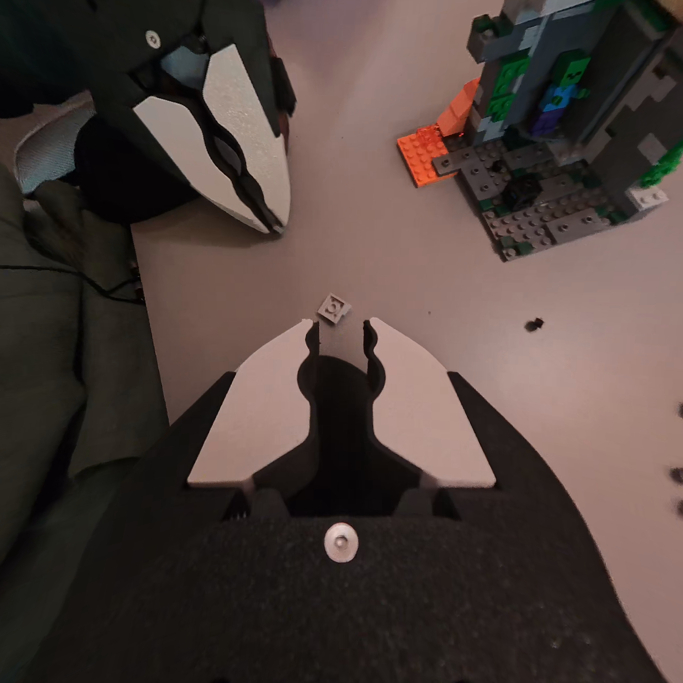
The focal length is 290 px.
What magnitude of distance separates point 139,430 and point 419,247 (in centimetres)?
21.8

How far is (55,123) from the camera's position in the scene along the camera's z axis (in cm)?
34.4

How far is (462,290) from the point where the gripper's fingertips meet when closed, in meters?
0.10

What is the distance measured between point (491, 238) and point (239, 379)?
7.66 inches

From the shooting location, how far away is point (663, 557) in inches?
5.56

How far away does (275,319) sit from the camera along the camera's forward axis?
202 mm

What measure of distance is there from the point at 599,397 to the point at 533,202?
0.13 meters

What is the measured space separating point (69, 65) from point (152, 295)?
179 mm

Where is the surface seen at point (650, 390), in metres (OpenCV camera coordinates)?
(0.175, 0.028, 0.163)

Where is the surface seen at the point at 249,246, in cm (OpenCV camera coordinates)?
(-7.1, -7.3, 22.2)

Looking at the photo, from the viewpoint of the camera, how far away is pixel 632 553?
14.3 centimetres

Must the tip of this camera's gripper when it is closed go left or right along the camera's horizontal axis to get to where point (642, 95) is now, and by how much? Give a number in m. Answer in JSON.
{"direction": "right", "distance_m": 0.168}

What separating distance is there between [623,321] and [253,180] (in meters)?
0.25

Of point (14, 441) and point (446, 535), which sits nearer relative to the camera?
point (446, 535)

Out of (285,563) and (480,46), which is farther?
(480,46)

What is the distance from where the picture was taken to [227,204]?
0.19 meters

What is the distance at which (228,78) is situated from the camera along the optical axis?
14.5 centimetres

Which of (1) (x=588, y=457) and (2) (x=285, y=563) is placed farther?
(1) (x=588, y=457)

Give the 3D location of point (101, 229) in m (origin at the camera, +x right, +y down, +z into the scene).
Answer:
(-0.189, -0.088, 0.225)

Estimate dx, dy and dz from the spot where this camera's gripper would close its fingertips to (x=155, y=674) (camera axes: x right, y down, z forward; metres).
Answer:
(-0.024, 0.052, -0.107)

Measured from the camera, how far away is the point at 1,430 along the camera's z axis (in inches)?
5.59

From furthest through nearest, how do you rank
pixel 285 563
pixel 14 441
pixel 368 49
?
1. pixel 368 49
2. pixel 14 441
3. pixel 285 563

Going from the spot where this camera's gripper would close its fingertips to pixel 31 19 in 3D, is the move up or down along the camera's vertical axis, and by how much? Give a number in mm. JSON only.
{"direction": "up", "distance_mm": 200}

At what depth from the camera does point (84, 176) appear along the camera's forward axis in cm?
23.5

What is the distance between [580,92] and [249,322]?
258 millimetres

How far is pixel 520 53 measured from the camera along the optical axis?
16.7cm

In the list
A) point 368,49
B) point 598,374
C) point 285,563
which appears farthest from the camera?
point 368,49
